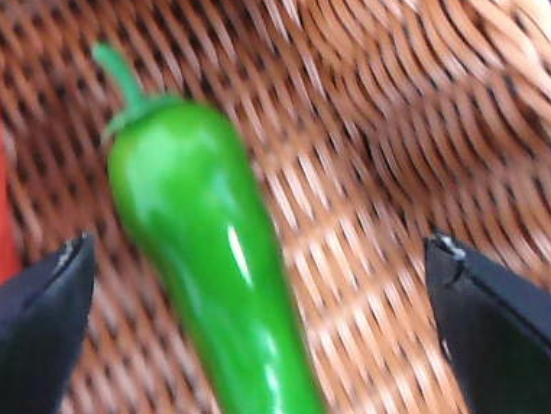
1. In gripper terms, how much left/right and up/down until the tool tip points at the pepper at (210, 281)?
Just 1.2 centimeters to the left and 1.4 centimeters down.
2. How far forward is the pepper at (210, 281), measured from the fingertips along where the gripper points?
Something like 1.1 centimeters.
